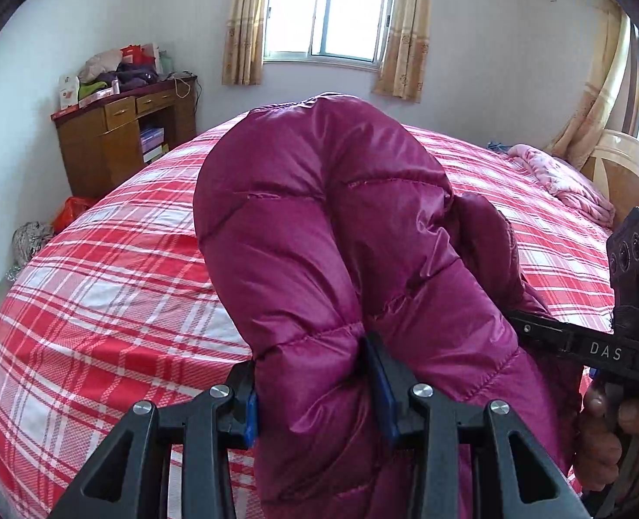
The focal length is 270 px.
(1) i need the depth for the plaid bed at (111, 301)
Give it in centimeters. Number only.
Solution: 20.4
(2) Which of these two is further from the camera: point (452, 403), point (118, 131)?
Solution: point (118, 131)
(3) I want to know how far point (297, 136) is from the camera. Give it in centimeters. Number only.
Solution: 12.1
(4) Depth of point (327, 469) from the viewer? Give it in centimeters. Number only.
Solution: 7.9
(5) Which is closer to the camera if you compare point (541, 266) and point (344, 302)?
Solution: point (344, 302)
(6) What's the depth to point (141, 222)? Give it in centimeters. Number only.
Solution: 31.5
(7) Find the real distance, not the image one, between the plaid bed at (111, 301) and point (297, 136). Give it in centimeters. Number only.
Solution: 23.6
